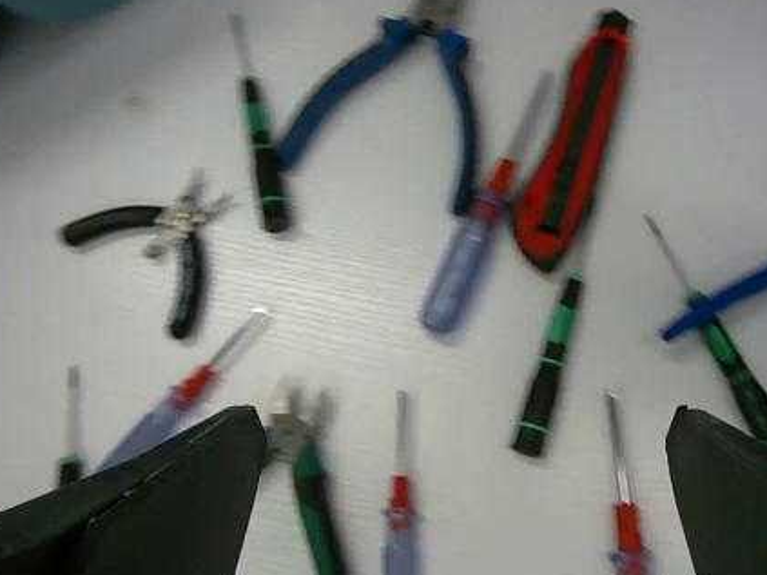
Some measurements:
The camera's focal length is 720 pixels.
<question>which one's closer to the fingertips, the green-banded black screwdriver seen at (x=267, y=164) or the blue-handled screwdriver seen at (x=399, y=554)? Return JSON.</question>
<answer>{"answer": "blue-handled screwdriver"}</answer>
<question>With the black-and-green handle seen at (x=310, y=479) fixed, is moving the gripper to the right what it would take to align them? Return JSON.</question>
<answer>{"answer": false}</answer>
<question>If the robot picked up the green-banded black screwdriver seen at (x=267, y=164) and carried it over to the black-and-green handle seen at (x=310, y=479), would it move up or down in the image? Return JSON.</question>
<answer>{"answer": "down"}</answer>
